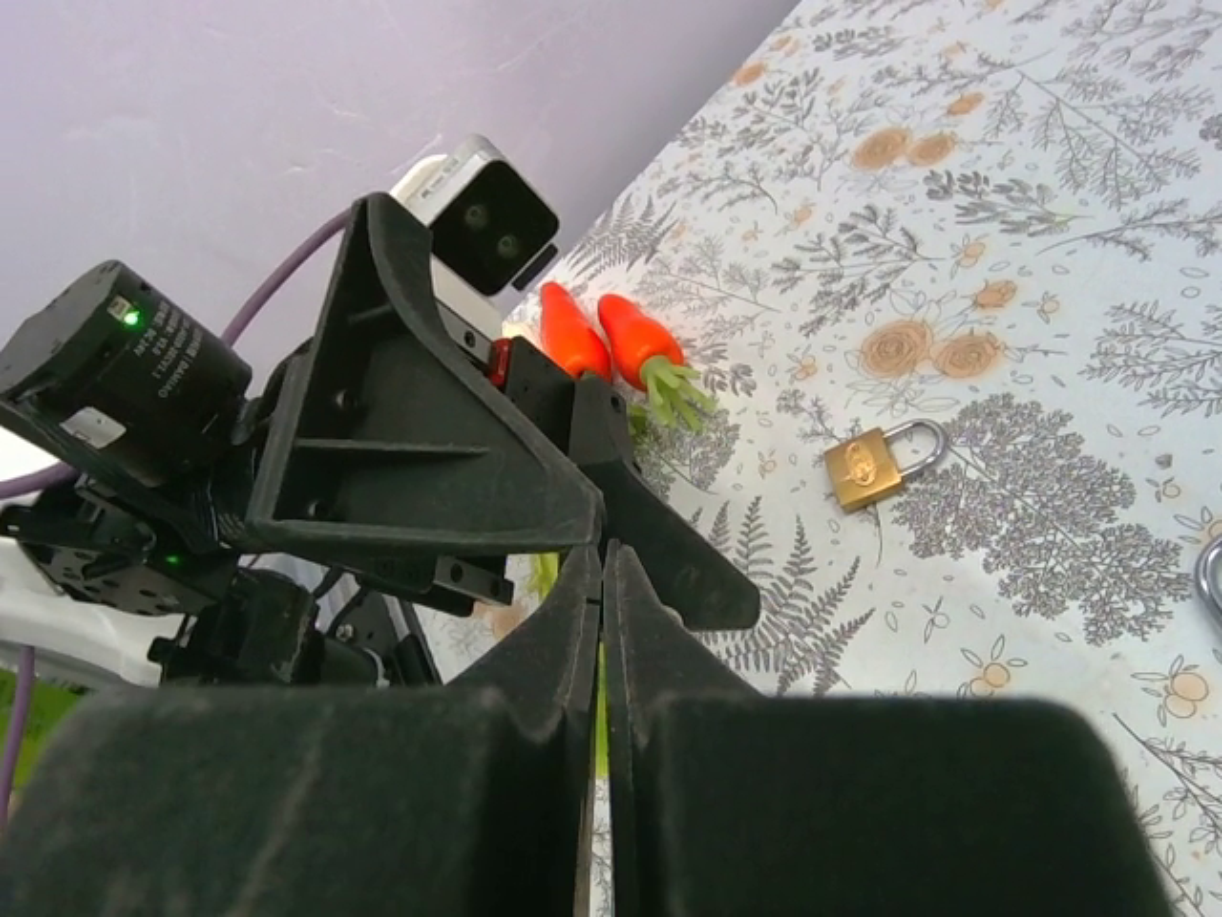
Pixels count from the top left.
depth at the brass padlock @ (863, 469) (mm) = 368
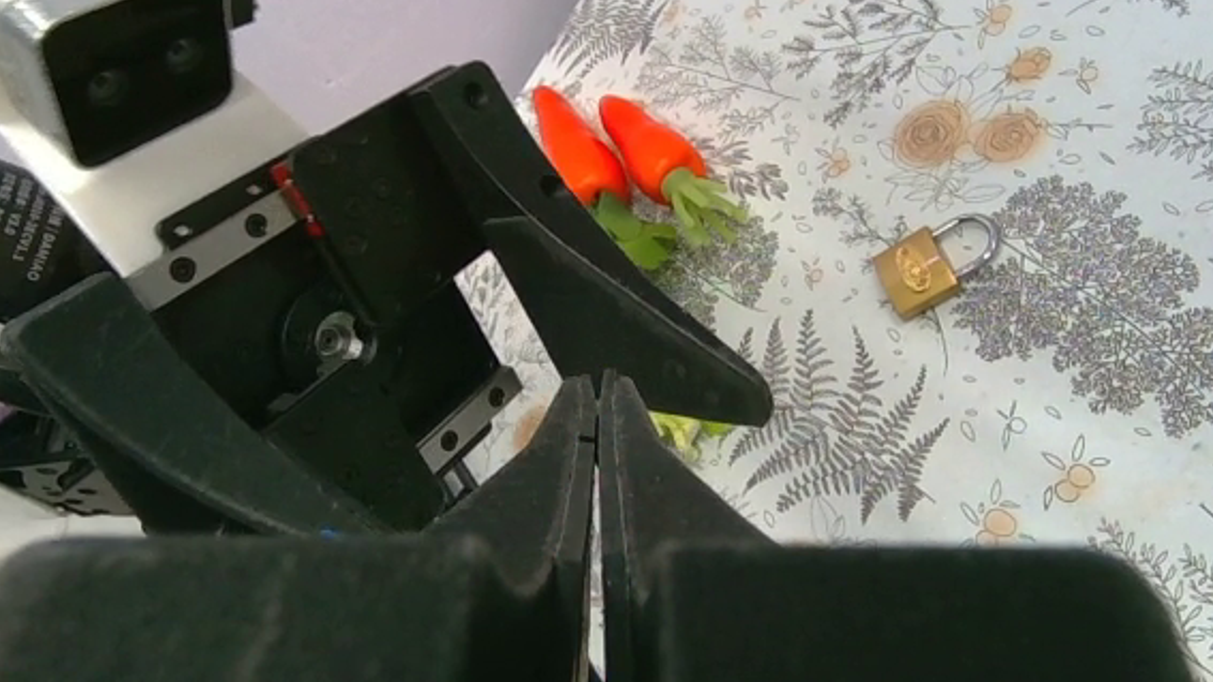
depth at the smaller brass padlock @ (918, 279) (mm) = 397
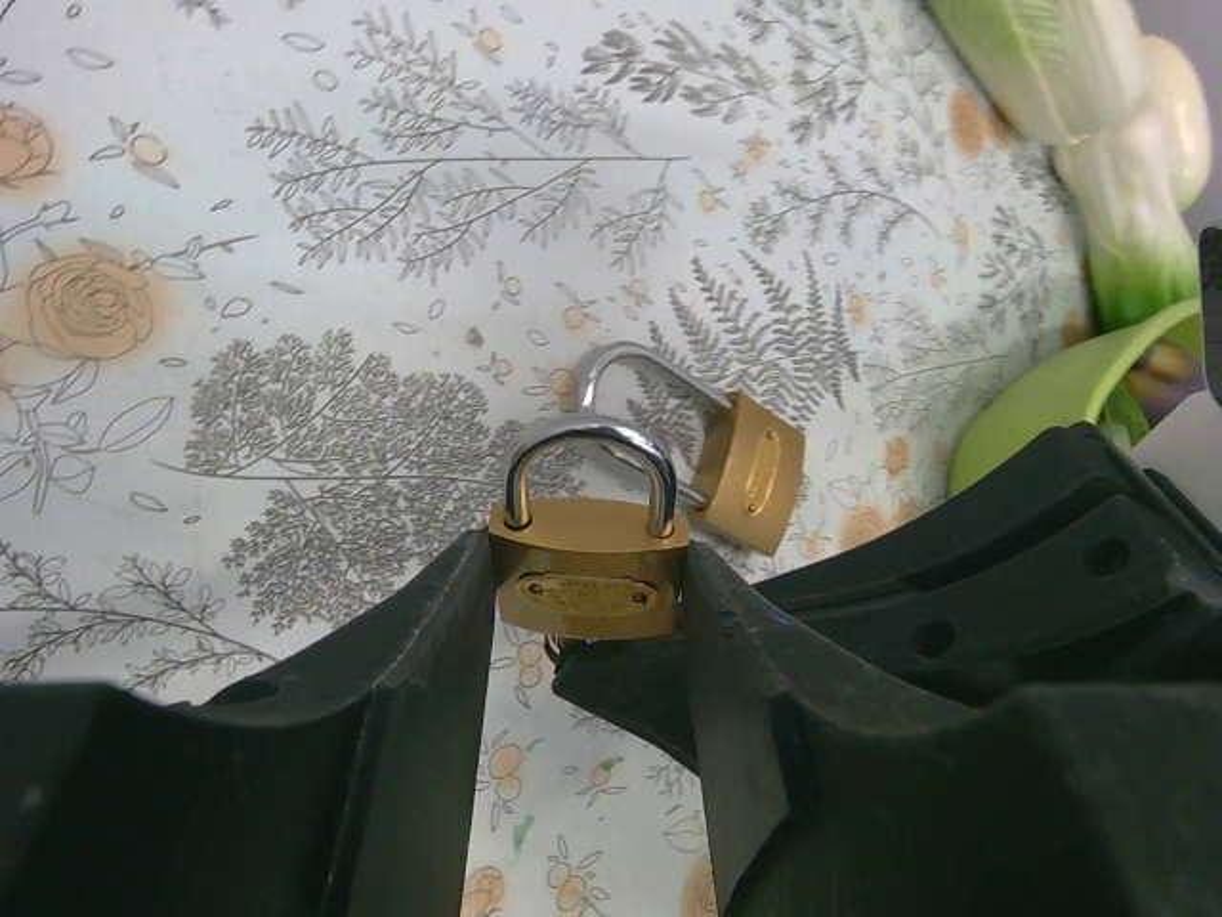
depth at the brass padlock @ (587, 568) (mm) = 138
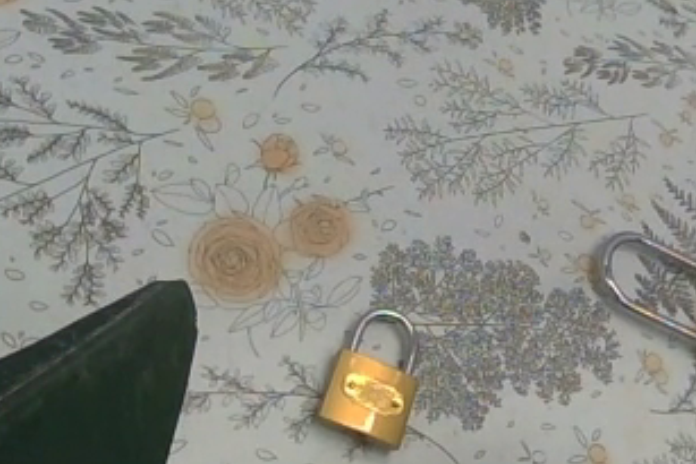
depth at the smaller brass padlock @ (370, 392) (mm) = 364
